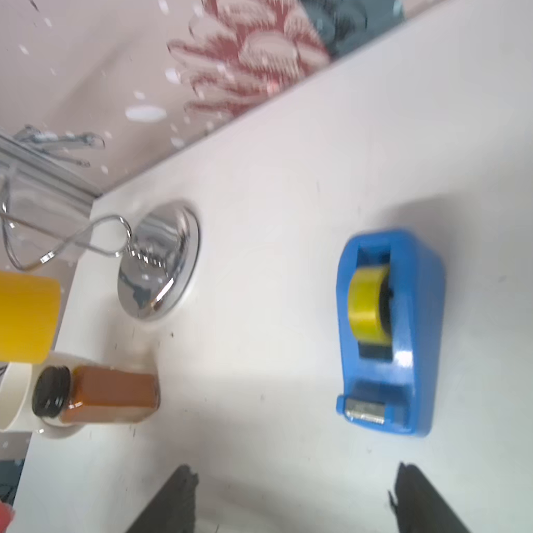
**Question:** is the yellow-green tape roll at (x=369, y=282) more right than the gripper fingers
**Answer:** Yes.

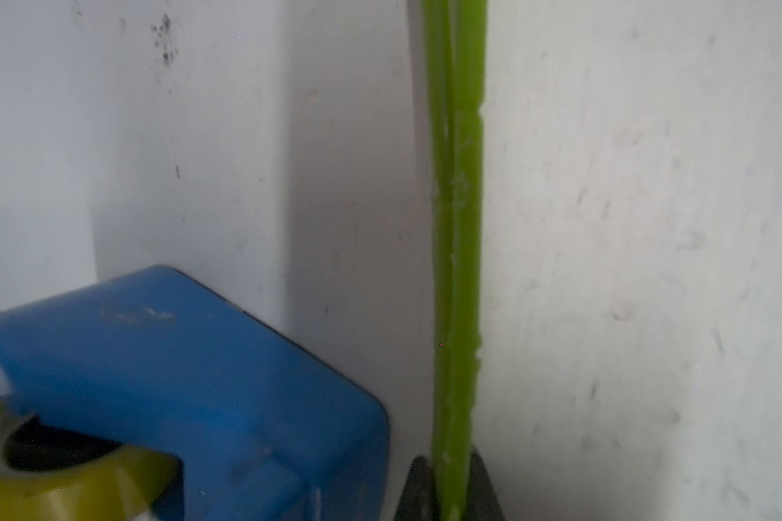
**Question:** is the tape at (x=38, y=487) more right than the gripper fingers
**Answer:** No.

